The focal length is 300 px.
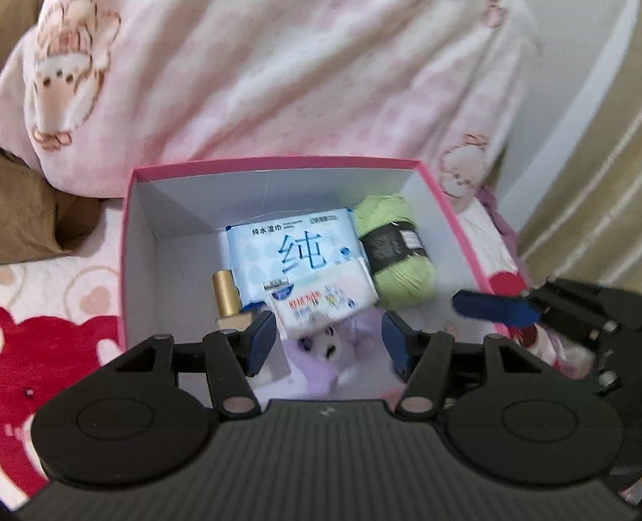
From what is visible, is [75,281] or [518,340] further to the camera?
[518,340]

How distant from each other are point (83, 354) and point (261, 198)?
0.772ft

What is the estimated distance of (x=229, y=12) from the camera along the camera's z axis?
0.587 feet

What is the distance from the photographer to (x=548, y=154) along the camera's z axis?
2.274ft

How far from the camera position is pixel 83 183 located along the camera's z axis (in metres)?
0.221

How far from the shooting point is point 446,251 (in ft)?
0.934

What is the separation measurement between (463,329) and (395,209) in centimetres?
14.0

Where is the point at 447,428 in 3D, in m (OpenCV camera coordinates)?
(0.026, 0.036, 0.053)

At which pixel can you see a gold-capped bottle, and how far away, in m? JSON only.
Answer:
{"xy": [224, 294], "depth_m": 0.258}

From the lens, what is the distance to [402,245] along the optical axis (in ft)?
0.914

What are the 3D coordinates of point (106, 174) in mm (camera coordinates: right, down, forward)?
(-205, -79, 225)

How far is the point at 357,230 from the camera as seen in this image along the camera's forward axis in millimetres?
304

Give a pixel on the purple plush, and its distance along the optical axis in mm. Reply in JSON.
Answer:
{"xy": [327, 353], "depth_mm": 249}

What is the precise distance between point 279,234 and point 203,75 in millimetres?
163

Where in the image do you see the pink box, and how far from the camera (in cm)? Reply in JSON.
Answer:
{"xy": [132, 248], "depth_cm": 19.9}

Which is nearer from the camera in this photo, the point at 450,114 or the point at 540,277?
the point at 450,114

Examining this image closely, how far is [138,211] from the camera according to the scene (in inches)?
8.78

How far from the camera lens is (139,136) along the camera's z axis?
217 millimetres

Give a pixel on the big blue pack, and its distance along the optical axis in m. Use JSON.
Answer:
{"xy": [294, 250], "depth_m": 0.275}

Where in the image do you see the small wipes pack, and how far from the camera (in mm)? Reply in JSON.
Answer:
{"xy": [323, 303], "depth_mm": 241}

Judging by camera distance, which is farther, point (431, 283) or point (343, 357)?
point (431, 283)

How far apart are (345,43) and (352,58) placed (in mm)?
18
